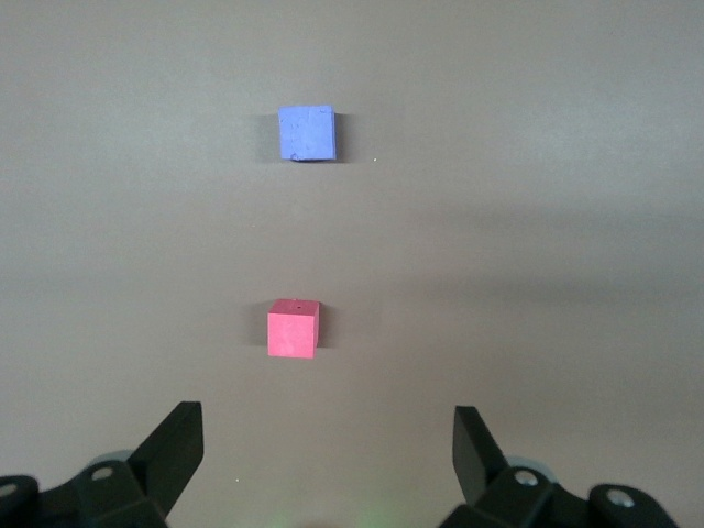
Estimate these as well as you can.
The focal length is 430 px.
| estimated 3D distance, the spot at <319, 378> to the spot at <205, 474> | 251 millimetres |
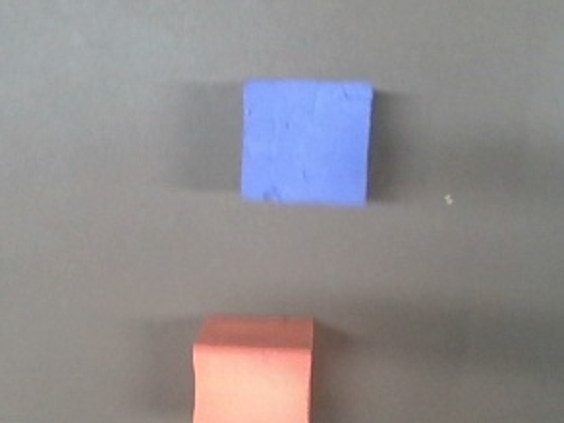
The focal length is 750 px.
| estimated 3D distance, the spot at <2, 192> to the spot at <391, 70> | 235 millimetres |
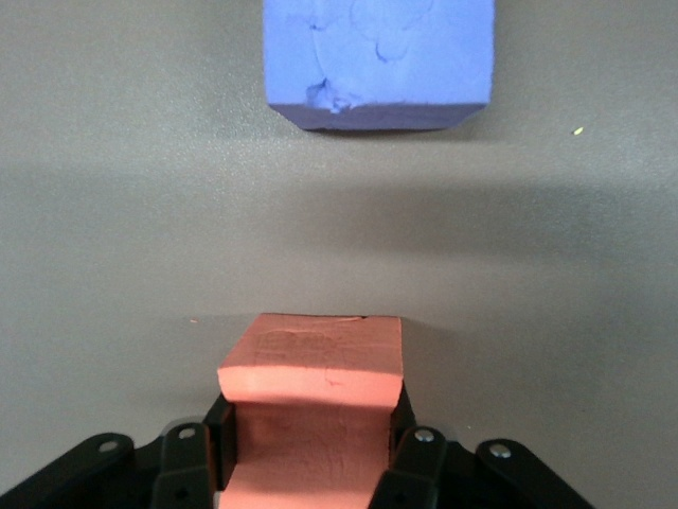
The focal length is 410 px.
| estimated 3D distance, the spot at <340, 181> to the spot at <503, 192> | 68 millimetres |
